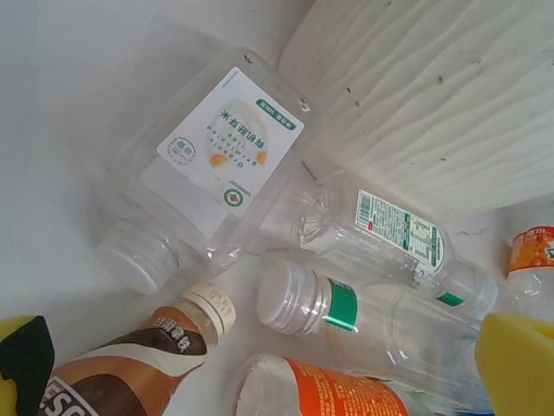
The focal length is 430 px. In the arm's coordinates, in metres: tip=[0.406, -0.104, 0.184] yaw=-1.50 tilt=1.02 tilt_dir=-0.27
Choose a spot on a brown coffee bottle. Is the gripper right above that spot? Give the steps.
Brown coffee bottle: pixel (125, 384)
Where the gripper would land: (134, 370)
Error right in the image: about -0.003 m
Error up in the image: about -0.006 m
Image right, in the arm's axes = (cos(yaw), sin(yaw)) = (cos(-1.50), sin(-1.50)) = (0.071, -0.997)
Image up, in the arm's axes = (-sin(yaw), cos(yaw)) = (0.997, 0.071)
Move = error right * image right + error up * image up = -0.003 * (0.071, -0.997) + (-0.006) * (0.997, 0.071) = (-0.006, 0.003) m
Target = tip + move = (0.406, -0.104) + (-0.006, 0.003) = (0.400, -0.101) m
Length of the move = sqrt((-0.006)^2 + 0.003^2) = 0.007 m
Lined up (within 0.02 m)? 0.007 < 0.02, so yes
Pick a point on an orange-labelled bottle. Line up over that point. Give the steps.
Orange-labelled bottle: pixel (342, 400)
Where the gripper would land: (134, 370)
Error right in the image: about 0.101 m
Error up in the image: about -0.012 m
Image right, in the arm's axes = (cos(yaw), sin(yaw)) = (cos(-1.50), sin(-1.50)) = (0.071, -0.997)
Image up, in the arm's axes = (-sin(yaw), cos(yaw)) = (0.997, 0.071)
Move = error right * image right + error up * image up = 0.101 * (0.071, -0.997) + (-0.012) * (0.997, 0.071) = (-0.005, -0.102) m
Target = tip + move = (0.406, -0.104) + (-0.005, -0.102) = (0.401, -0.206) m
Length of the move = sqrt((-0.005)^2 + (-0.102)^2) = 0.102 m
Lined up already (within 0.02 m)? 0.102 >= 0.02, so no
